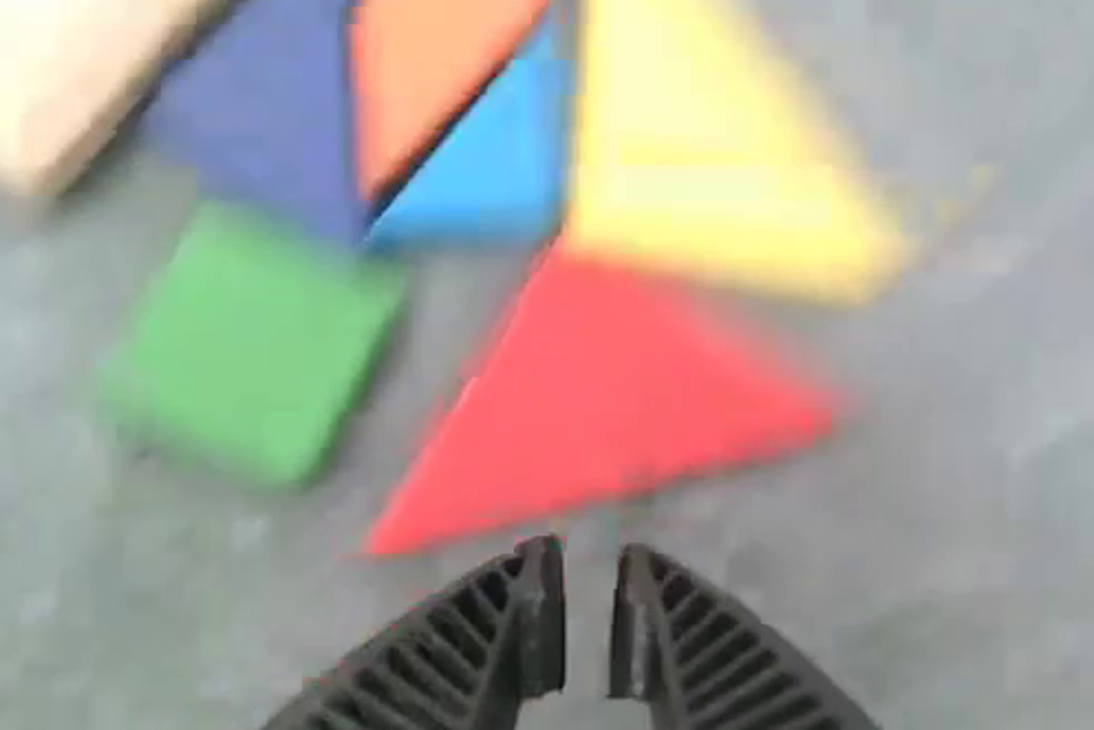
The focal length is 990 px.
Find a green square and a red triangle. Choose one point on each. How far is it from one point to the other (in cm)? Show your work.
Green square: pixel (259, 345), depth ≈ 15.9 cm
Red triangle: pixel (596, 400), depth ≈ 17.8 cm
Offset across the image ≈ 5.4 cm
Depth offset = 17.8 - 15.9 = 1.9 cm
Straight-line distance = sqrt(offset across the image^2 + depth offset^2) = sqrt(5.4^2 + 1.9^2) = 5.7 cm
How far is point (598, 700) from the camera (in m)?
0.18
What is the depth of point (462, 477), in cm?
16.9
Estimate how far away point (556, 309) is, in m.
0.18
